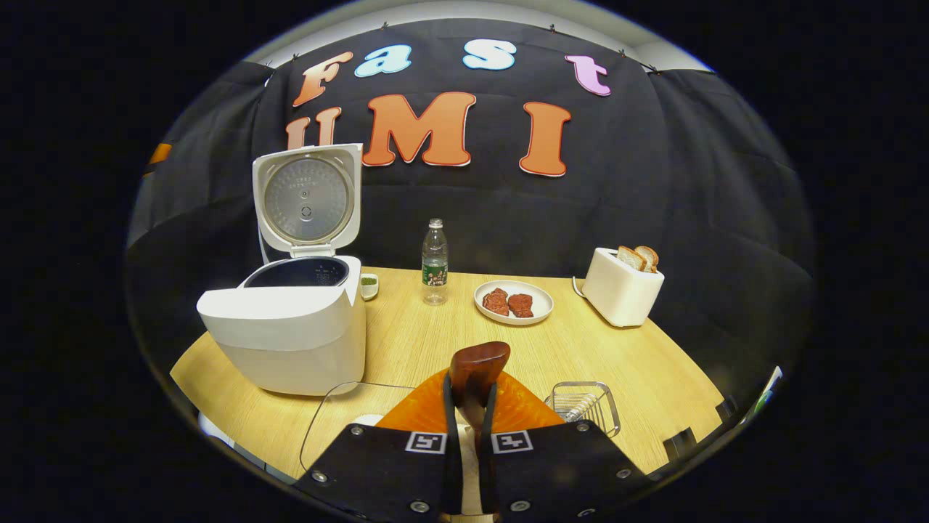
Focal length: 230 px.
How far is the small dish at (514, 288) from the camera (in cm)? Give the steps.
True span: about 20.5 cm
Opposite edges: (475, 302), (553, 302)
Span in the image = 553 - 475 = 78 px
Distance from the camera = focal length * true span / span in the image = 230 * 20.5 / 78 = 60.4 cm
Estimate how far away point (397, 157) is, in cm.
63.6
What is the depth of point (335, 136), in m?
0.582
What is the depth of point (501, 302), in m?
0.566
